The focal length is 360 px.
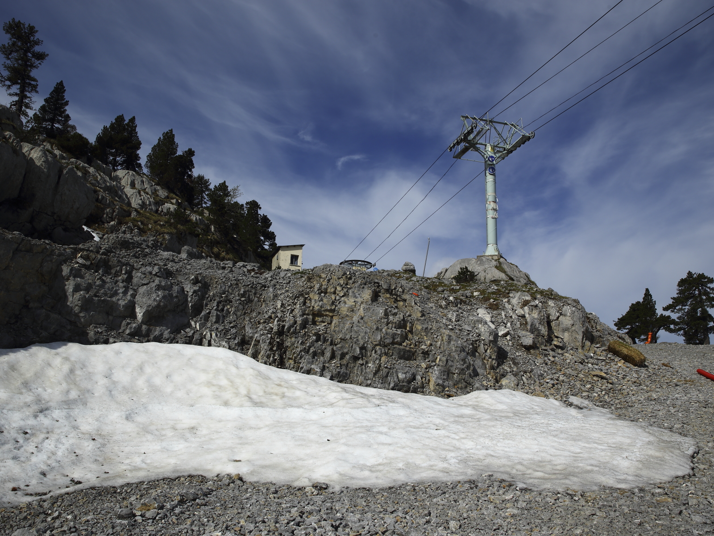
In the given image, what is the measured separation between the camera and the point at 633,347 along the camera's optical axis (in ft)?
74.2

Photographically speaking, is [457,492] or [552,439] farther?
[552,439]

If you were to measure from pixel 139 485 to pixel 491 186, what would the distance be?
38.6 m

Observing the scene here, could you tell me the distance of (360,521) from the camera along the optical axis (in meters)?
6.38

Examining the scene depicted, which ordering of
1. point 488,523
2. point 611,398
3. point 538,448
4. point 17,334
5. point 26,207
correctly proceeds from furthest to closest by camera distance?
point 26,207 > point 611,398 > point 17,334 > point 538,448 > point 488,523

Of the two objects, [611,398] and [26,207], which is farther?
[26,207]

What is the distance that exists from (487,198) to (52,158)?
37.7 metres

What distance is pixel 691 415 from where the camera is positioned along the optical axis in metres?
13.1

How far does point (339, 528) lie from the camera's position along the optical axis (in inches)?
241

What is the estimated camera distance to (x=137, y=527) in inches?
236

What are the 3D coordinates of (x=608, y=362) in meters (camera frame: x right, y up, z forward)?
(13.27, -4.97, 19.31)

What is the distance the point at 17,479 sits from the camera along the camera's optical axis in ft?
24.8

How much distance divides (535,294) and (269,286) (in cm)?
1721

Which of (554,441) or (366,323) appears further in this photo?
(366,323)

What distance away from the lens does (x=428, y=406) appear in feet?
44.6

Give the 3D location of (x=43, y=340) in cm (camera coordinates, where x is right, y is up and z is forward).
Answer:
(-1122, -260, 1298)

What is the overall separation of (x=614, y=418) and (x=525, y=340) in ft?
20.5

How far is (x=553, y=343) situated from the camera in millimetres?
20206

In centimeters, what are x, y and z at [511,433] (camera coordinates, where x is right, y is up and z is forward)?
(474, -510, 1125)

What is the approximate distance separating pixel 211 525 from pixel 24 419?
7.31 metres

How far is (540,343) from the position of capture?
20.0m

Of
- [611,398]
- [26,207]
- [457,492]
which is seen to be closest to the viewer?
[457,492]

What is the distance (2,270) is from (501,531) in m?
17.0
